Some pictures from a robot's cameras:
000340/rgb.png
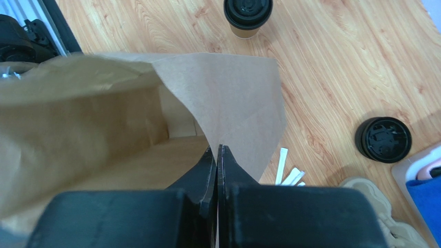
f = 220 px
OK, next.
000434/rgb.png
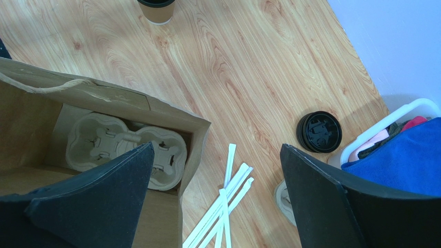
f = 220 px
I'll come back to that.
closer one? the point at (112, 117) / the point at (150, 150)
the point at (150, 150)

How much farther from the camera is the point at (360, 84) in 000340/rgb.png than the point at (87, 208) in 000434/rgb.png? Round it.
40 centimeters

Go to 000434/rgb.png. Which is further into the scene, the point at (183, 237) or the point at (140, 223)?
the point at (183, 237)

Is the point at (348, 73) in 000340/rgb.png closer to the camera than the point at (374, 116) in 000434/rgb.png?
yes

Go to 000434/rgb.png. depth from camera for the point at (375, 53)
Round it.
53 centimeters

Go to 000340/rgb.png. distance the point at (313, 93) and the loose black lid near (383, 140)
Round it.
17 centimeters

